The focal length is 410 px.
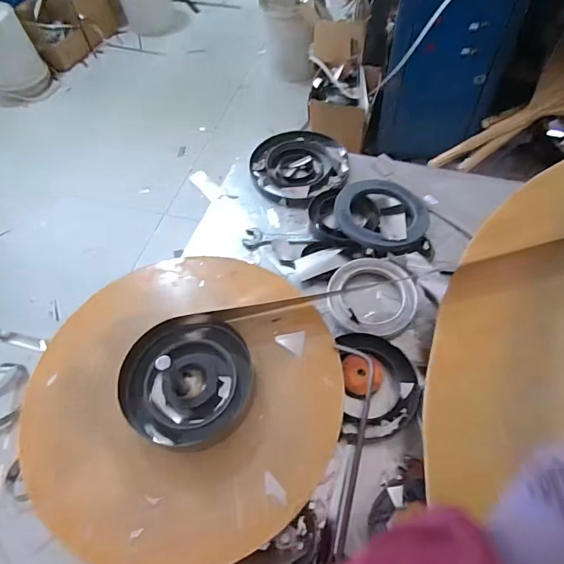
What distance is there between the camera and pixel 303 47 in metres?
1.983

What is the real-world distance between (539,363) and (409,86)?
1348 mm

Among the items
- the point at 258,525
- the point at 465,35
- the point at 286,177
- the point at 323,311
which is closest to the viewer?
the point at 258,525

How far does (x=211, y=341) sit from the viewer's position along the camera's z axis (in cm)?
55.3

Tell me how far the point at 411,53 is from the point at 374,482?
1.467 meters

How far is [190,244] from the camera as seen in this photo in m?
0.726

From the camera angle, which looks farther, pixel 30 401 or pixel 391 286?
pixel 391 286

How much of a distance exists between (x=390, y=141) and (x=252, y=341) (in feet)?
4.692

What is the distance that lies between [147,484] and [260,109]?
2042 mm

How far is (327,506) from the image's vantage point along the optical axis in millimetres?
493

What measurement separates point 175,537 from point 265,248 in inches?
17.05

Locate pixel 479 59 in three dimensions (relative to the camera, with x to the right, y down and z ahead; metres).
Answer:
(0.694, -0.782, 1.457)

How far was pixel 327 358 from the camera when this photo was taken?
53.8 cm

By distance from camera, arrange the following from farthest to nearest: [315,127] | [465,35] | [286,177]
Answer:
[315,127]
[465,35]
[286,177]

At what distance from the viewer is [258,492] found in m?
0.458

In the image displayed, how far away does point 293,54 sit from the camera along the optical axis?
6.630 feet

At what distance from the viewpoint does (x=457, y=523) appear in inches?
10.37

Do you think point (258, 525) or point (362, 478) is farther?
point (362, 478)

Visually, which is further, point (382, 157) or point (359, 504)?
point (382, 157)

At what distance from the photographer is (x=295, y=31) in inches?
77.07

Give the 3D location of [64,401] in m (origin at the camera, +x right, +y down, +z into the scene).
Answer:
(-0.269, 0.148, 0.511)

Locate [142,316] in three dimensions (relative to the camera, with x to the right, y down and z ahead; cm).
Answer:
(-19.6, 4.9, 58.0)

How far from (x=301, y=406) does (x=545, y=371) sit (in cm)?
30.5
